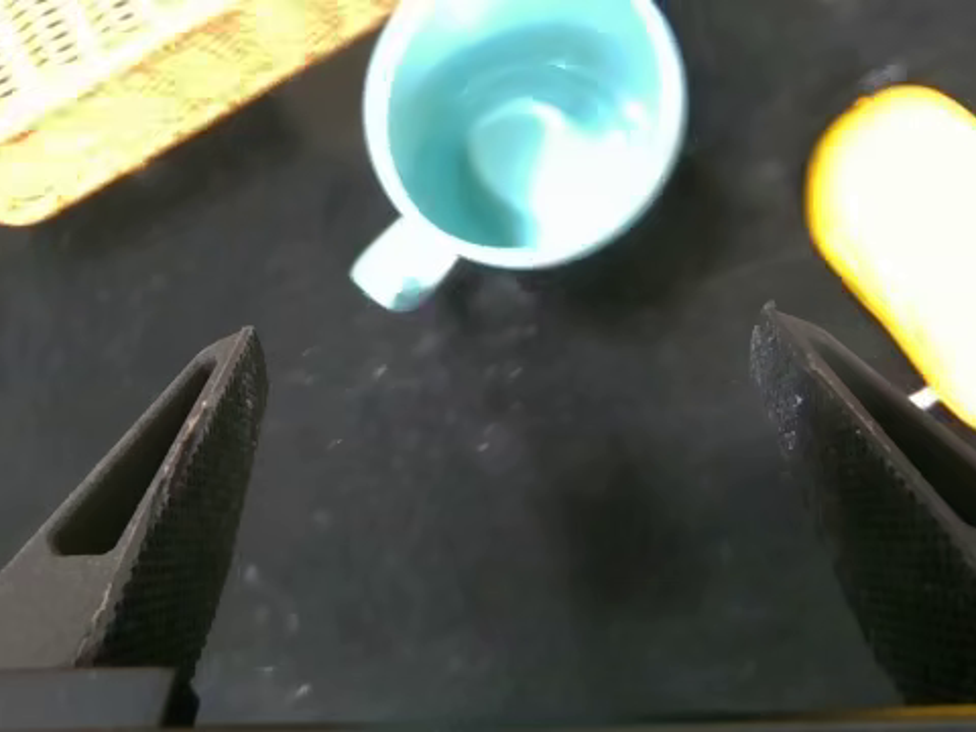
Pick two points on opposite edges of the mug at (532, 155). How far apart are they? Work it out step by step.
True span ≈ 7.8 cm
Edges: (371, 155), (676, 155)
Span in the image = 676 - 371 = 305 px
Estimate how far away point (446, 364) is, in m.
0.271
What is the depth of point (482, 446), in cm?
27.1
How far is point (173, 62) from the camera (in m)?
0.221
